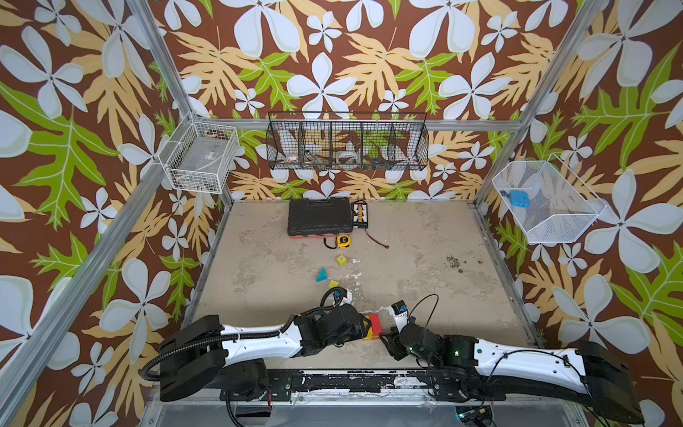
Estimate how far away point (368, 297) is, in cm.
93.2
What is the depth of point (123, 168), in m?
0.663
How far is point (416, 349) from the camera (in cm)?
60.4
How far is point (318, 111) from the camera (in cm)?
92.7
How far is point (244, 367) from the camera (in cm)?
60.8
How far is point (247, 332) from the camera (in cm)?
50.0
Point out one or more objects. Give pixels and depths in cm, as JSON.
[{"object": "olive small cube block", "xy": [342, 260], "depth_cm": 99.5}, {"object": "black base rail", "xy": [453, 384], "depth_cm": 75.7}, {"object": "teal triangle block", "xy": [322, 275], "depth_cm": 98.1}, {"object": "black battery holder box", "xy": [360, 210], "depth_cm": 117.8}, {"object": "white mesh basket", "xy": [530, 192], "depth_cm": 90.2}, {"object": "white wire basket", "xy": [199, 157], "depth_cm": 87.0}]
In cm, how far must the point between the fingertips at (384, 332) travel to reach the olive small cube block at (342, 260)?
30.3
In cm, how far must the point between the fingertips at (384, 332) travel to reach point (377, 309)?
10.7
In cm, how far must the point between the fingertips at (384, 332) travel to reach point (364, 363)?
11.1
